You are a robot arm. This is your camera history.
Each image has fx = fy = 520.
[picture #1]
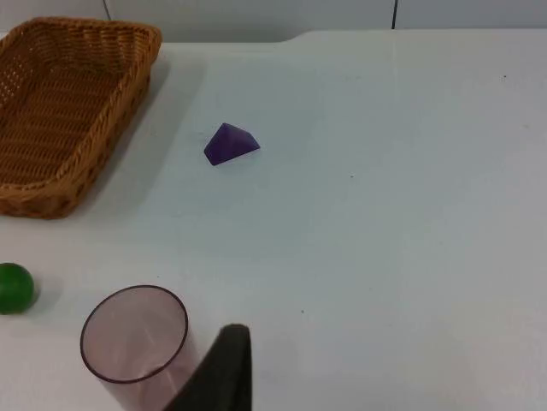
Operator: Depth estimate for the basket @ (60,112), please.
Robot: 24.7 inches.
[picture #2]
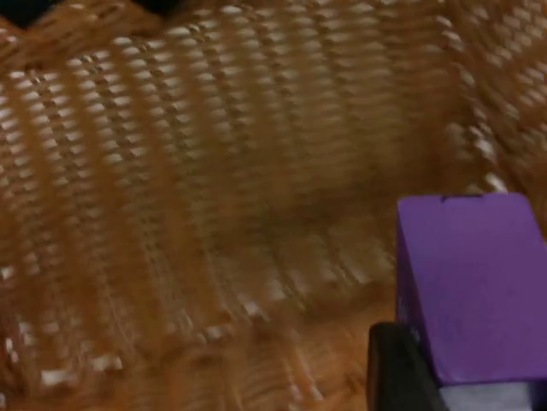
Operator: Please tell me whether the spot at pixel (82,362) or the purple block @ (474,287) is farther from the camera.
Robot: The spot at pixel (82,362).
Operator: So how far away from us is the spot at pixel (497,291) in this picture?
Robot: 4.2 inches.
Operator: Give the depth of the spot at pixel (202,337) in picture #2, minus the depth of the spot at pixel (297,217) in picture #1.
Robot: -11.3 inches.
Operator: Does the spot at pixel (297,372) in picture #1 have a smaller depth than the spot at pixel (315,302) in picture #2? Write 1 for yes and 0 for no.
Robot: 0
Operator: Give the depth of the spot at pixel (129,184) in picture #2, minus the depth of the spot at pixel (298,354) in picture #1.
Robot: -7.5 inches.
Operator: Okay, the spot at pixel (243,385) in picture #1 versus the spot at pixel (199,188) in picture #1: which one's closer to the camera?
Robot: The spot at pixel (243,385) in picture #1.
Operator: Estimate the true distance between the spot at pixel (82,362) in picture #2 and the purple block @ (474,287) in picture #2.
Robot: 7.1 inches.
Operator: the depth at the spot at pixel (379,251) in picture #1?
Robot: 19.3 inches.
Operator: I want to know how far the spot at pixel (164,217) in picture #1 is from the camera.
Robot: 20.8 inches.
